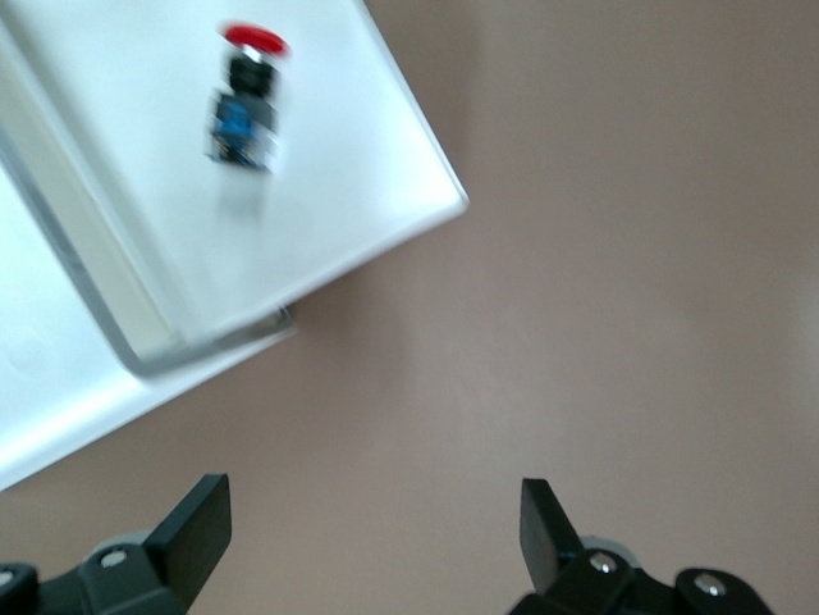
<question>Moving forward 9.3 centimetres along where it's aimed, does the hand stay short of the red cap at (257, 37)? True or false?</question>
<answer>True.</answer>
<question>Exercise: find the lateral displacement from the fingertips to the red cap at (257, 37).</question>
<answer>8.9 centimetres to the left.</answer>
